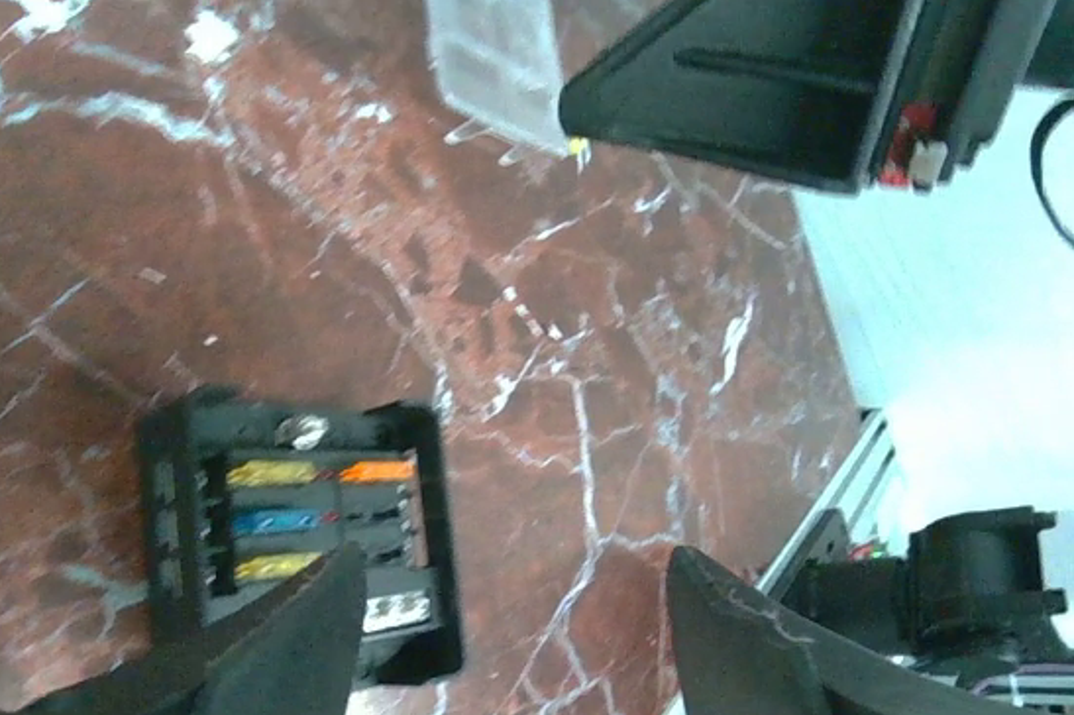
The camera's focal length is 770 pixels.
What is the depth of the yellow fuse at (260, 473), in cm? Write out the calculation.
Real span ≈ 2.4 cm
Edges: (228, 473), (319, 473)
Apparent span = 319 − 228 = 91 px
Depth = focal length × real span / apparent span = 770 × 2.4 / 91 = 20.3 cm
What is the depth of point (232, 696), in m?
0.09
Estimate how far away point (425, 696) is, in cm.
26.6
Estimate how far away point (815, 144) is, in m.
0.19
